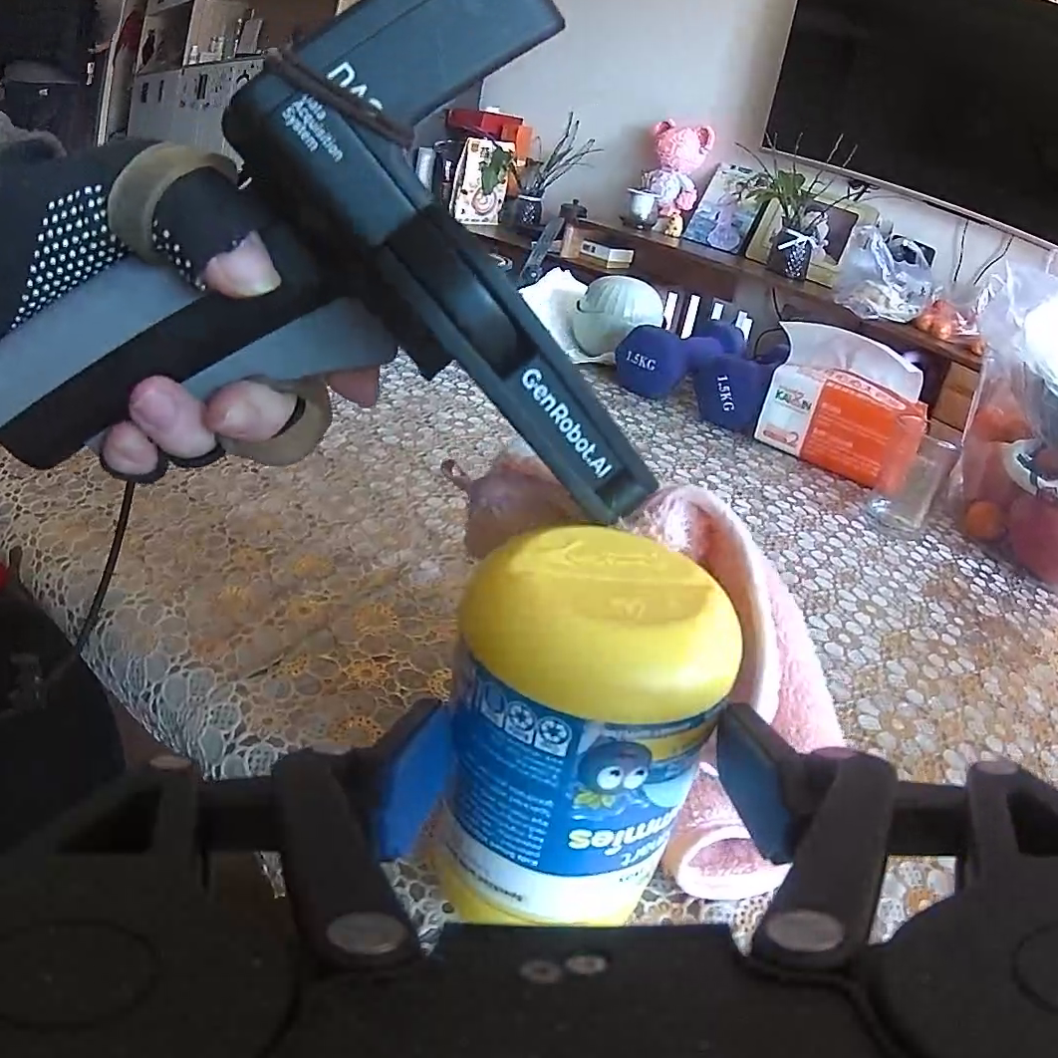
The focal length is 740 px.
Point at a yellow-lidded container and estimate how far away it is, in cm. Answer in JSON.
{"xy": [583, 724], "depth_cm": 12.0}
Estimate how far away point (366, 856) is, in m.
0.068
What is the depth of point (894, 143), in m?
1.634
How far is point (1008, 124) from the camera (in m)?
1.420
